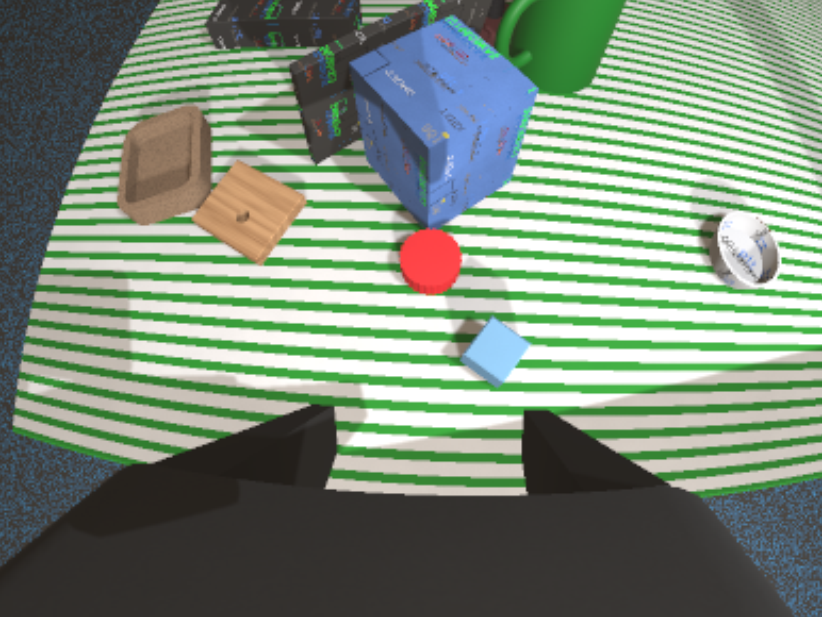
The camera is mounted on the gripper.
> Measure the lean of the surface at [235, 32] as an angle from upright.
Approximately 1°.
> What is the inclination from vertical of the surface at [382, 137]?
Approximately 0°.
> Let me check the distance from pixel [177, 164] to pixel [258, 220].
Approximately 3.6 inches.
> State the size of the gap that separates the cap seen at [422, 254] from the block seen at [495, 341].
Approximately 1.3 inches.
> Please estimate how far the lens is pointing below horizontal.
Approximately 74°.
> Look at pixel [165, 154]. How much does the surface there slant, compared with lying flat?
Approximately 0°.
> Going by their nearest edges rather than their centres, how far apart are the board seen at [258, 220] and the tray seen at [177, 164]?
Approximately 0.3 inches.
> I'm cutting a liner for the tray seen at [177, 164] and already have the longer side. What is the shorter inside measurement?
Approximately 2.2 inches.
